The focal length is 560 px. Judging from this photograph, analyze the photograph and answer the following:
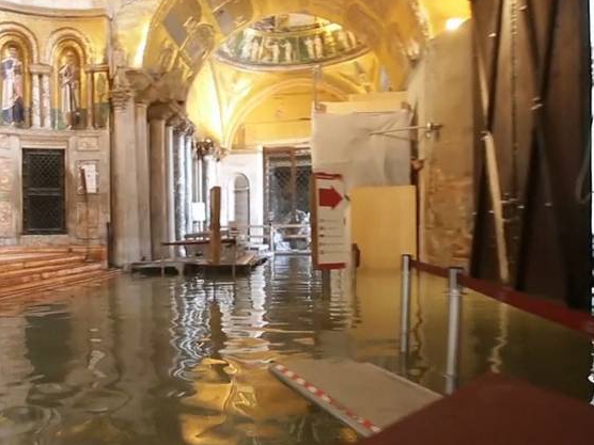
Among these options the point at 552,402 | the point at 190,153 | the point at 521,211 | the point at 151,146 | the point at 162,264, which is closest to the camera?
the point at 552,402

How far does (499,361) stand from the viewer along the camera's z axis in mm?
4853

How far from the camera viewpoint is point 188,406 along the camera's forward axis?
11.4 feet

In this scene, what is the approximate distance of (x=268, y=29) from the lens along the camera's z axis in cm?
2987

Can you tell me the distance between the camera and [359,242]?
46.7ft

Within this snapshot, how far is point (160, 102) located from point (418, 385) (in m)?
15.3

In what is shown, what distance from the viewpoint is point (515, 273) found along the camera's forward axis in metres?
7.79

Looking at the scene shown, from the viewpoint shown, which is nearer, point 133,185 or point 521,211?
point 521,211

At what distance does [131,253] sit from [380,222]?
6.86 metres

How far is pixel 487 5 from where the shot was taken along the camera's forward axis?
9.42 metres

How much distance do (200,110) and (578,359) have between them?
24.2 m

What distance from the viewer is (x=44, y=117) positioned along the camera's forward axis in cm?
1786

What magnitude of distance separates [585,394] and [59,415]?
341 cm

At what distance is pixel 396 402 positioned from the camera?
11.7 ft

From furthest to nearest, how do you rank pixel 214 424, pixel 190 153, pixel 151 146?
pixel 190 153
pixel 151 146
pixel 214 424

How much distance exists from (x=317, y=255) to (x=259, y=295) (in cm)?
184

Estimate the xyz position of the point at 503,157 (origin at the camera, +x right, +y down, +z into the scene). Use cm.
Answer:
(285, -90, 837)

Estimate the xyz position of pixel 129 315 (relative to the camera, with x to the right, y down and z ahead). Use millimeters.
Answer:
(-2212, 1226, 7096)

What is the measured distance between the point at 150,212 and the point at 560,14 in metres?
13.4

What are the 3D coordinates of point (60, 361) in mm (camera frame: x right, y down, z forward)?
(-2036, 1194, 4532)

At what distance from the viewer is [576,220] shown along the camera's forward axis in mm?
6504

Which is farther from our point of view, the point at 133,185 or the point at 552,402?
the point at 133,185

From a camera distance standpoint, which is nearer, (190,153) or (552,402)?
(552,402)
